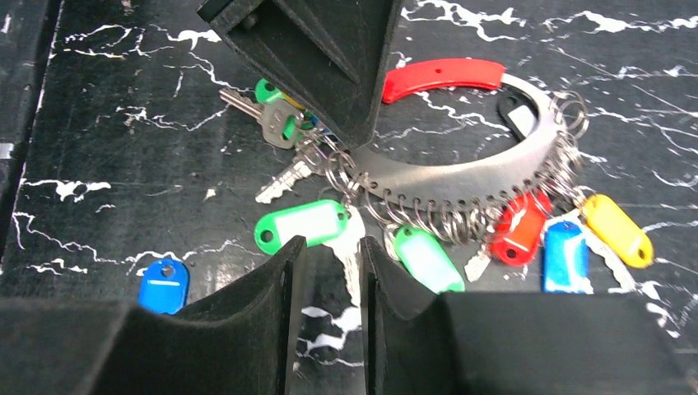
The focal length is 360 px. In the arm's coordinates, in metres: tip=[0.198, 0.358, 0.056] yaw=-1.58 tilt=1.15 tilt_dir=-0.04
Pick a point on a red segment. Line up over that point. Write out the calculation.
Red segment: at (522, 221)
Spot straight below the gripper: (327, 255)
Offset right in the image ≈ 0.104 m
Offset up in the image ≈ 0.017 m
Image right, in the arm's axes = (cos(yaw), sin(yaw)) = (cos(-1.58), sin(-1.58)) = (-0.009, -1.000)
Image up, in the arm's axes = (-sin(yaw), cos(yaw)) = (1.000, -0.009)
Move = offset right × image right + offset up × image up = 0.104 × (-0.009, -1.000) + 0.017 × (1.000, -0.009) = (0.016, -0.104) m
Target = tip + move = (0.198, 0.358) + (0.016, -0.104) = (0.214, 0.254) m
Distance to move = √(0.016² + (-0.104)²) = 0.105 m
Lined up before moving (within 0.02 m)? 0.105 ≥ 0.02, so no
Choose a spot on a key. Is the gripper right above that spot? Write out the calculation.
Key: at (342, 244)
Spot straight below the gripper: (327, 255)
Offset right in the image ≈ 0.008 m
Offset up in the image ≈ 0.006 m
Image right, in the arm's axes = (cos(yaw), sin(yaw)) = (cos(-1.58), sin(-1.58)) = (-0.009, -1.000)
Image up, in the arm's axes = (-sin(yaw), cos(yaw)) = (1.000, -0.009)
Move = offset right × image right + offset up × image up = 0.008 × (-0.009, -1.000) + 0.006 × (1.000, -0.009) = (0.006, -0.008) m
Target = tip + move = (0.198, 0.358) + (0.006, -0.008) = (0.204, 0.350) m
Distance to move = √(0.006² + (-0.008)²) = 0.010 m
Lined up (within 0.02 m)? 0.010 < 0.02, so yes
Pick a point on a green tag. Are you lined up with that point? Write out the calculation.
Green tag: at (316, 220)
Spot straight below the gripper: (327, 255)
Offset right in the image ≈ -0.006 m
Offset up in the image ≈ 0.017 m
Image right, in the arm's axes = (cos(yaw), sin(yaw)) = (cos(-1.58), sin(-1.58)) = (-0.009, -1.000)
Image up, in the arm's axes = (-sin(yaw), cos(yaw)) = (1.000, -0.009)
Move = offset right × image right + offset up × image up = -0.006 × (-0.009, -1.000) + 0.017 × (1.000, -0.009) = (0.017, 0.006) m
Target = tip + move = (0.198, 0.358) + (0.017, 0.006) = (0.215, 0.364) m
Distance to move = √(0.017² + 0.006²) = 0.018 m
Lined up (within 0.02 m)? 0.018 < 0.02, so yes
